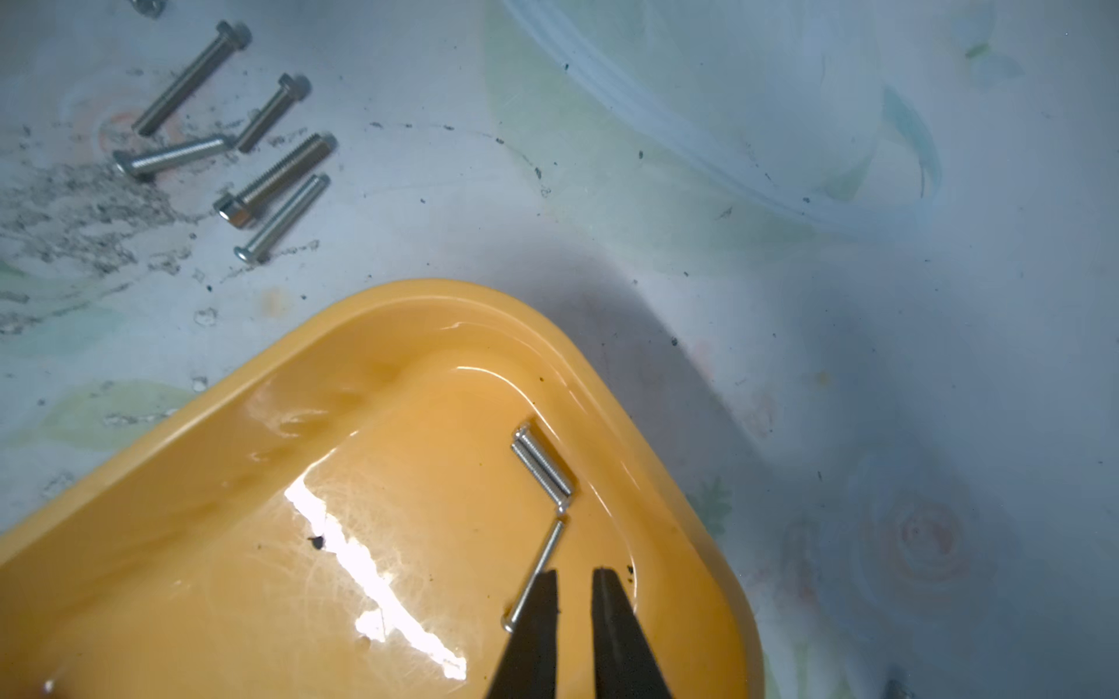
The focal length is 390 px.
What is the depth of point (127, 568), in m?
0.141
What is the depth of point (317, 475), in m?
0.157
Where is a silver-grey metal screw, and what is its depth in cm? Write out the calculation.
Pixel: (250, 253)
Edge pixels: (241, 259), (328, 178)
Apparent span = √((328 − 241)² + (259 − 178)²) = 119 px
Real span ≈ 4.7 cm
Depth = focal length × real span ÷ apparent span = 390 × 4.7 ÷ 119 = 15.4 cm
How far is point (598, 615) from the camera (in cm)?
7.8
